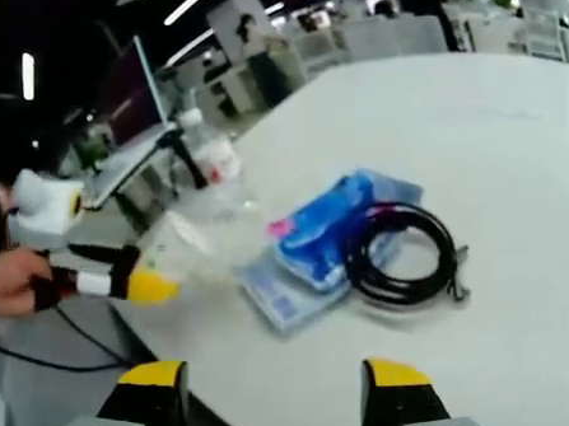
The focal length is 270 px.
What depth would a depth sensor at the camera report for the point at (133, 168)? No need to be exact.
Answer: Roughly 478 mm.
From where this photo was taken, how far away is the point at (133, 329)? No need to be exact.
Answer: Roughly 316 mm.
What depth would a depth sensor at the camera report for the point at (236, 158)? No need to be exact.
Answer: Roughly 393 mm.
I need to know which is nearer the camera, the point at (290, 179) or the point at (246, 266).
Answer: The point at (246, 266).
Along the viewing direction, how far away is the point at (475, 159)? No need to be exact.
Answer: Roughly 297 mm.
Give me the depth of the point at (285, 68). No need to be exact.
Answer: Roughly 3109 mm.
